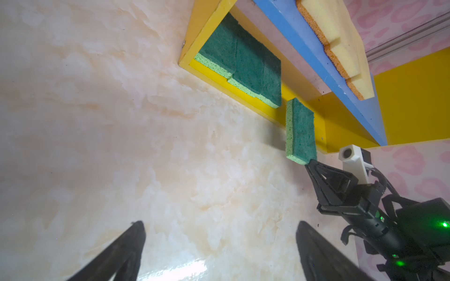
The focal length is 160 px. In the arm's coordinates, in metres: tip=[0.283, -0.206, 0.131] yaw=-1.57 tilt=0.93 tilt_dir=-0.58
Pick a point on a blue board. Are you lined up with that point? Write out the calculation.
Blue board: pixel (282, 12)
Going straight down, the gripper lands at: (155, 209)
Offset right in the image ~ 0.063 m
Offset up in the image ~ 0.184 m
Image right, in the arm's axes = (cos(yaw), sin(yaw)) = (cos(-1.57), sin(-1.57)) = (0.001, -1.000)
Image up, in the arm's axes = (-sin(yaw), cos(yaw)) = (1.000, 0.001)
Move = offset right * image right + offset up * image up = 0.063 * (0.001, -1.000) + 0.184 * (1.000, 0.001) = (0.184, -0.063) m
Target = tip + move = (0.283, -0.206) + (0.184, -0.063) = (0.467, -0.269) m
Distance to move = sqrt(0.184**2 + (-0.063)**2) = 0.194 m
Lined up (within 0.02 m)? 0.194 >= 0.02, so no
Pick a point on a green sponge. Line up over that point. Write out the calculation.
Green sponge: pixel (300, 138)
Going straight down, the gripper lands at: (155, 209)
Offset right in the image ~ 0.233 m
Offset up in the image ~ 0.107 m
Image right, in the arm's axes = (cos(yaw), sin(yaw)) = (cos(-1.57), sin(-1.57)) = (0.001, -1.000)
Image up, in the arm's axes = (-sin(yaw), cos(yaw)) = (1.000, 0.001)
Move = offset right * image right + offset up * image up = 0.233 * (0.001, -1.000) + 0.107 * (1.000, 0.001) = (0.107, -0.233) m
Target = tip + move = (0.283, -0.206) + (0.107, -0.233) = (0.390, -0.439) m
Distance to move = sqrt(0.107**2 + (-0.233)**2) = 0.256 m
Lined up before the move (within 0.02 m)? 0.256 >= 0.02, so no
